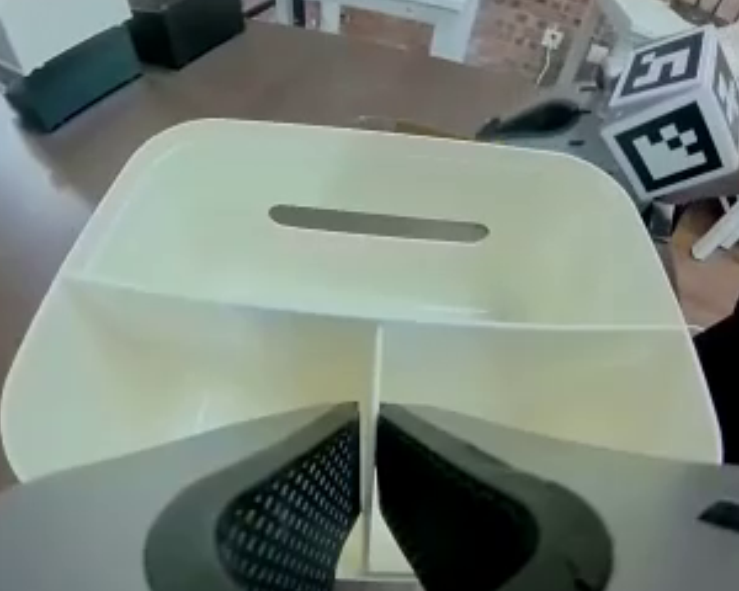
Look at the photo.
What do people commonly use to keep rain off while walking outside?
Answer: An umbrella
What's the depth of pixel (609, 294) in this frame? Round it.
Answer: about 17 cm
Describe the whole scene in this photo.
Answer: A pale, cream-coloured container with dividers sits on a brown tabletop, with a gripper's two dark-padded fingers reaching over it from the bottom of the view. At the upper right is a white cube with black-and-white square markers, and dark objects stand at the upper left. Beyond the table, white furniture legs and a reddish patterned floor can be seen.
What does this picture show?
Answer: It shows a gripper's fingers over a pale divided container on a brown table, with a marker-covered cube nearby.
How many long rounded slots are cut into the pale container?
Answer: One
Tell me how far into the scene the box seen at (378, 262) sits, measured from the camera. Round it.
Answer: about 22 cm
From where the camera stands, is pixel (375, 62) or pixel (516, 33) closer?
Answer: pixel (375, 62)
Pixel (178, 146) and pixel (104, 23): which of them is farther from the lens?
Answer: pixel (104, 23)
